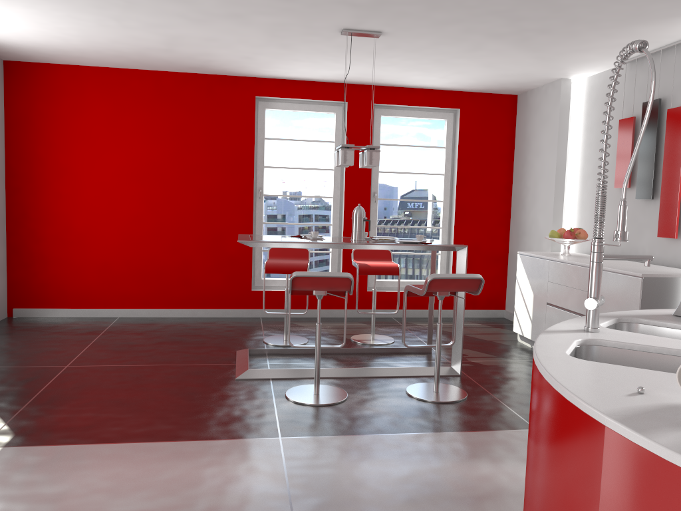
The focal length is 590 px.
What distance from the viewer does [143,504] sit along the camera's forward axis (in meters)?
2.47

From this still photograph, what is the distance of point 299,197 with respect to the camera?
6616 mm

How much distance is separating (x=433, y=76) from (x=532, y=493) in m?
5.09

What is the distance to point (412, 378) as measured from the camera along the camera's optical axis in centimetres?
441

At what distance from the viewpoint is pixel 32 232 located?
19.9 feet

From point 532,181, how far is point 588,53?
173 cm

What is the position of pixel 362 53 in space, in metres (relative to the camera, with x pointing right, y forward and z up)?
(0.20, 5.17, 1.77)

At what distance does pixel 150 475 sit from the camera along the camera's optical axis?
2.73 metres

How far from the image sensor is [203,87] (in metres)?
6.23

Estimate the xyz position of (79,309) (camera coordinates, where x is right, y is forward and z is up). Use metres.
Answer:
(-2.75, 6.21, -0.56)

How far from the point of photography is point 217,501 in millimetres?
2511

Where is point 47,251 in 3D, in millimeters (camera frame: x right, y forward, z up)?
(-3039, 6119, 38)

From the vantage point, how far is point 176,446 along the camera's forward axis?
305cm

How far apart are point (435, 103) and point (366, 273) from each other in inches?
95.8

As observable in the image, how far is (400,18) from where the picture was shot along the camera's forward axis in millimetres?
4171

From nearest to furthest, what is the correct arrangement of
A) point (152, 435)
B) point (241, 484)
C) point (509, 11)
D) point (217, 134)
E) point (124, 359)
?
point (241, 484), point (152, 435), point (509, 11), point (124, 359), point (217, 134)

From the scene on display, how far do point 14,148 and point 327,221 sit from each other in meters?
3.31

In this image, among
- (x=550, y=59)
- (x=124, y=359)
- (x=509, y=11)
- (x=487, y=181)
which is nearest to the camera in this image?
(x=509, y=11)

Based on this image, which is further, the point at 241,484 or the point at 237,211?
the point at 237,211

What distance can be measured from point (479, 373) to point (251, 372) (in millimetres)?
1754

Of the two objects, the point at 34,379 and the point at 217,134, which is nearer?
the point at 34,379

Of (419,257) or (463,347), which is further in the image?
(419,257)

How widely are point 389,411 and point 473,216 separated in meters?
3.69
